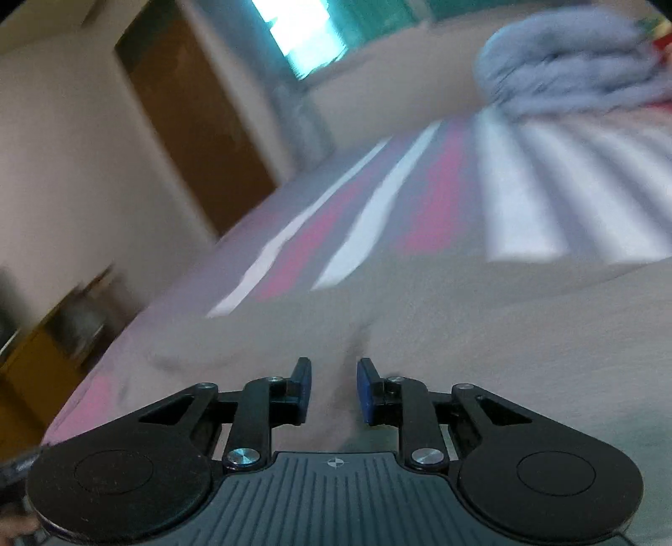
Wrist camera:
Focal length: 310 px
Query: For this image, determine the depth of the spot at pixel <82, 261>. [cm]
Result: 147.5
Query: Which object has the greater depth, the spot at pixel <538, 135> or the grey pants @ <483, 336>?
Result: spot at pixel <538, 135>
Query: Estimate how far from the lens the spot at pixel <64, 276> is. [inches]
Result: 54.5
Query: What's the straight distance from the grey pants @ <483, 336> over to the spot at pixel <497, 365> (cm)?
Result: 2.4
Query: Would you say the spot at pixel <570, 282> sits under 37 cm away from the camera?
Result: yes
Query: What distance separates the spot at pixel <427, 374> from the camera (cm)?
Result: 16.1
